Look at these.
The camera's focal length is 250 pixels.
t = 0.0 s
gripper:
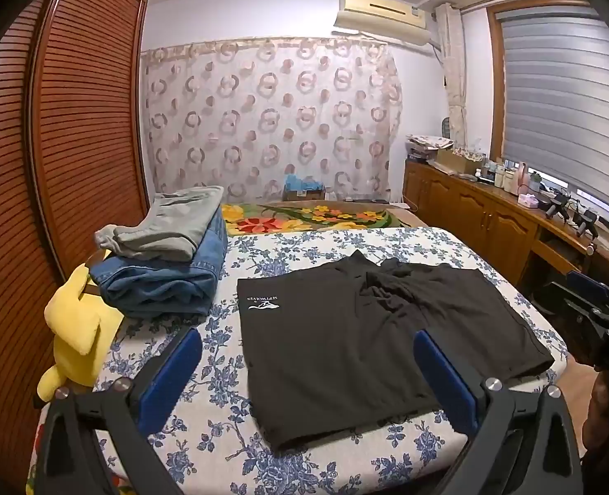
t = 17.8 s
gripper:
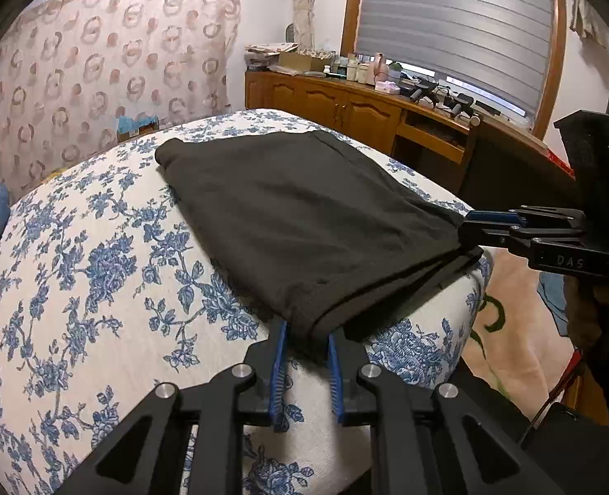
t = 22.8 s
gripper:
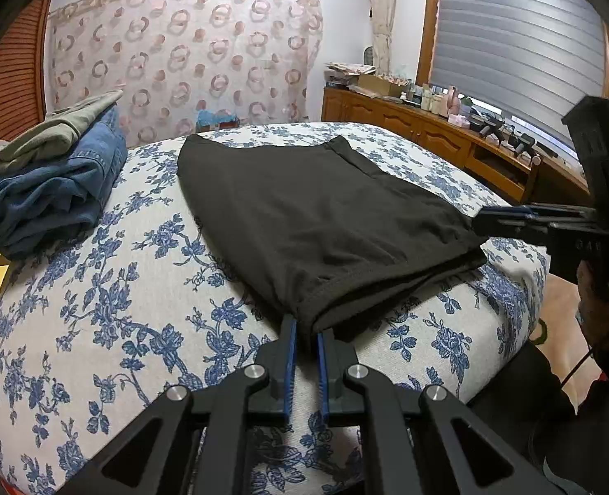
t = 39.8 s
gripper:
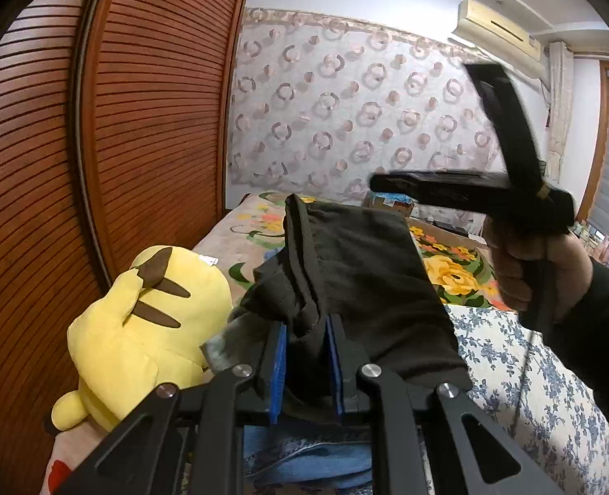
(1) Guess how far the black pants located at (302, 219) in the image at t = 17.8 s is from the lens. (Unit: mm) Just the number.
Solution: 178
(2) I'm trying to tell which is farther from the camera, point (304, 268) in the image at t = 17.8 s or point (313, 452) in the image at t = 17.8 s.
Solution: point (304, 268) in the image at t = 17.8 s
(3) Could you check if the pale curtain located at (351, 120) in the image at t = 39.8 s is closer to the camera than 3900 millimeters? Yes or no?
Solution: Yes.
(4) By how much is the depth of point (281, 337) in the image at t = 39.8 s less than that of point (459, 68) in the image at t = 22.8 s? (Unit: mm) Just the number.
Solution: 1142
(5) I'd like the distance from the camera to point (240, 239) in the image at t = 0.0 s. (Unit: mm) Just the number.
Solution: 520
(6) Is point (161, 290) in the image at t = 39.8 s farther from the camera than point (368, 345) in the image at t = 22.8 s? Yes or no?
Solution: Yes.
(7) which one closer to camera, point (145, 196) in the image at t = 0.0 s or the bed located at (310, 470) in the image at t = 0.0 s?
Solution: bed located at (310, 470) in the image at t = 0.0 s
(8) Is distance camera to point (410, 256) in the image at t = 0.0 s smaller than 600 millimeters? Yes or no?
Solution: Yes.
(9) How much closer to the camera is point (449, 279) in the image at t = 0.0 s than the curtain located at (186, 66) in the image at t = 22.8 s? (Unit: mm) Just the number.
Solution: 1030
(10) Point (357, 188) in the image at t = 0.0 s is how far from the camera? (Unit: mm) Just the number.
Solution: 2239
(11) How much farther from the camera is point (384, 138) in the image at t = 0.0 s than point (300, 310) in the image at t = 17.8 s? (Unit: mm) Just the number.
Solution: 1928
